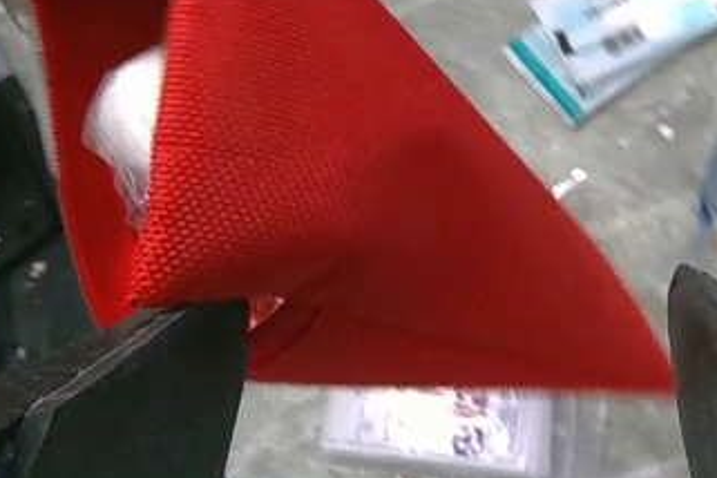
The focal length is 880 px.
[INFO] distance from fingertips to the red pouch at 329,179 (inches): 1.3
